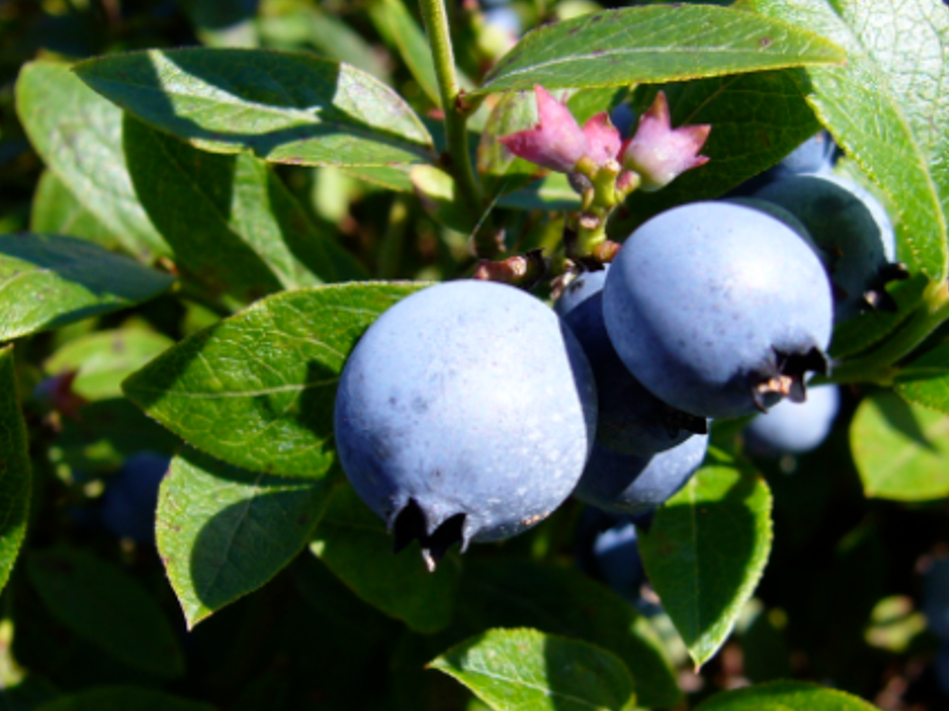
depth of the pink flower bud @ (662,147)
[m] Round it. 0.06
Kindly provide the distance between pixel (176,527) and the pink flower bud @ (662,147). [m] Round it. 0.03
What distance is the ripe blueberry @ (464,415) from the camera at? [m] Round it. 0.05
Under 0.03 m from the camera, pixel (752,523)? True or false? false
Could you estimate how far pixel (232,356) is from the camera? [m] Round it. 0.06
What's the distance from my viewpoint to pixel (176,527)? [m] Round it. 0.06
I want to know how far pixel (666,151) is from the camera. [m] Round it. 0.06
How much distance lies between pixel (752,523) and the ripe blueberry @ (464,415), point to point? [m] Round it. 0.02
